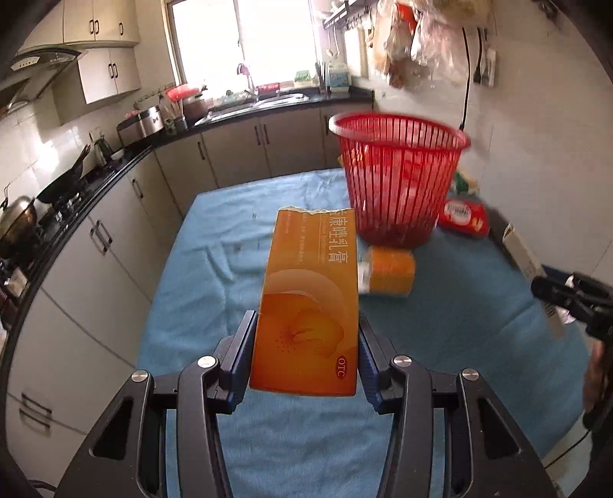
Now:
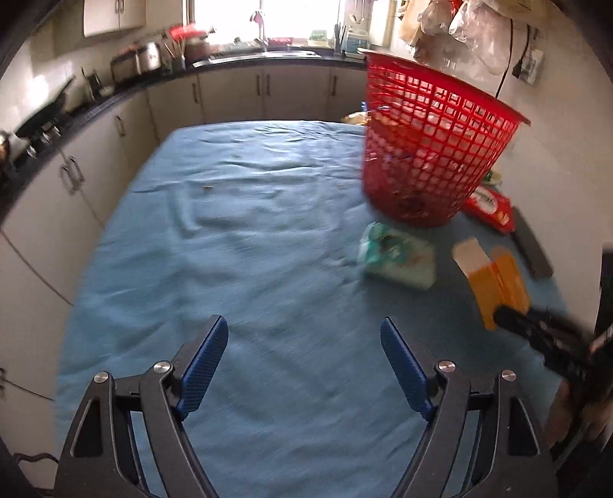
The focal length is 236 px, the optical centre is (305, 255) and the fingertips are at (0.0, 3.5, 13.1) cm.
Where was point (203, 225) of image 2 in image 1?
[239, 274]
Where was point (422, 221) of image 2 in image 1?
[403, 245]
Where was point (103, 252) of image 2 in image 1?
[163, 300]
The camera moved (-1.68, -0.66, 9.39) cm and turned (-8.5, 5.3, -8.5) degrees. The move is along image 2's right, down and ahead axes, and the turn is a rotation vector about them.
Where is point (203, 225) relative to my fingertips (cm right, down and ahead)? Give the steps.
Match in image 1: (239, 274)
Lens distortion: too large to triangulate
Depth by eye ≈ 24.4 cm
Right of the camera ≈ -11.3 cm
Down from the camera ≈ -3.4 cm
Offset = (right, down, depth) − fingertips = (-11.3, -3.4, 24.4) − (0.0, 3.5, 13.1) = (-11.3, -6.9, 11.3) cm
Between the fingers? no
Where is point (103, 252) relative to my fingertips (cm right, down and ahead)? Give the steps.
Match in image 1: (163, 300)
Lens distortion: too large to triangulate
Depth by eye ≈ 20.8 cm
Right of the camera ≈ -24.5 cm
Down from the camera ≈ -0.4 cm
Offset = (right, down, depth) − fingertips = (-24.5, -0.4, 20.8) − (0.0, 3.5, 13.1) = (-24.5, -3.9, 7.7) cm
Between the fingers? no
